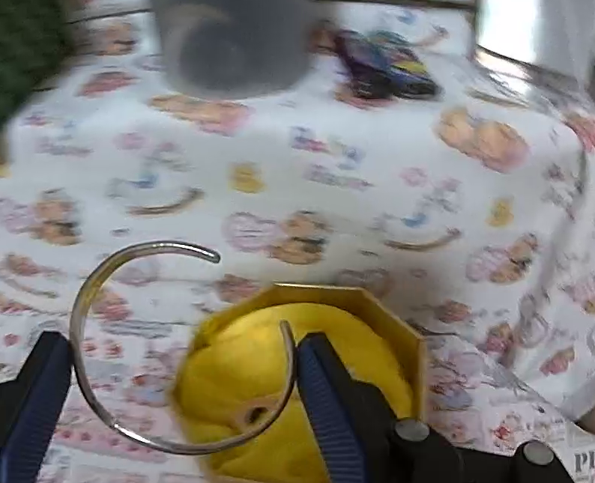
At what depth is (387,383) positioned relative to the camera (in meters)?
0.213

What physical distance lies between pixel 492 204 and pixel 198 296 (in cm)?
17.0

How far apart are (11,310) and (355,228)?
234 mm

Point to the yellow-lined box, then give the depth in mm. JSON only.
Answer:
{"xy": [402, 338], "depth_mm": 228}

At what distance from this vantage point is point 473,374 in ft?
0.862

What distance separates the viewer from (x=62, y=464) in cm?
19.5

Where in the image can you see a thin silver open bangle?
(77,316)

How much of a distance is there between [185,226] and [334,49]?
132 millimetres

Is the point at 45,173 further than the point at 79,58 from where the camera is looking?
No

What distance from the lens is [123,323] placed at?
272 millimetres

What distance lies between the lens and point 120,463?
7.97 inches

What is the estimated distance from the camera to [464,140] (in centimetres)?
19.5

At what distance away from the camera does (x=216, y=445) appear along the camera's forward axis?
4.38 inches

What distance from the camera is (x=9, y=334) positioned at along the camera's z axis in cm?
25.4

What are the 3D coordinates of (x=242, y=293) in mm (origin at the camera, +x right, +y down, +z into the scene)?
(-31, 30, 260)

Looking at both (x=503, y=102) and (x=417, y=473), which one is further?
(x=503, y=102)

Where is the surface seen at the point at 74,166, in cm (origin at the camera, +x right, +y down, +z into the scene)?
(-10.7, -3.7, 20.2)

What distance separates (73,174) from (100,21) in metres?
0.124

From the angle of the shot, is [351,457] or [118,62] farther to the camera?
[118,62]
